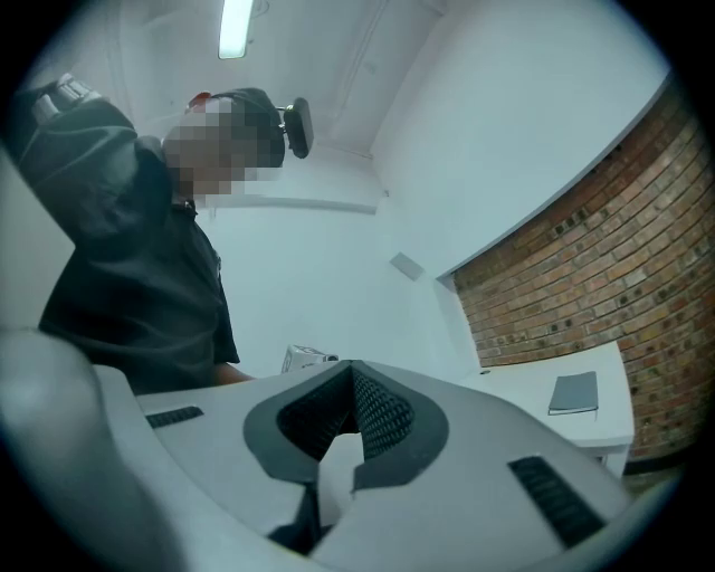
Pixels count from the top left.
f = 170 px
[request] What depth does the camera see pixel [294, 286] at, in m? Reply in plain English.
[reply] Looks like 1.00m.
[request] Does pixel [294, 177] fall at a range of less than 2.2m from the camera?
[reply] yes
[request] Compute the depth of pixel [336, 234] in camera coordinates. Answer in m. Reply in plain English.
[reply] The camera is 1.25m from pixel [336, 234].
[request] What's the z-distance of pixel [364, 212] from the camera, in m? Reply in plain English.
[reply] It's 1.43m away.
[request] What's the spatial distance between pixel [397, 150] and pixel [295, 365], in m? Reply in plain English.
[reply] About 1.83m, straight-line.
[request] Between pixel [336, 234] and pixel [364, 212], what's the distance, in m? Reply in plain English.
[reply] About 0.38m apart.
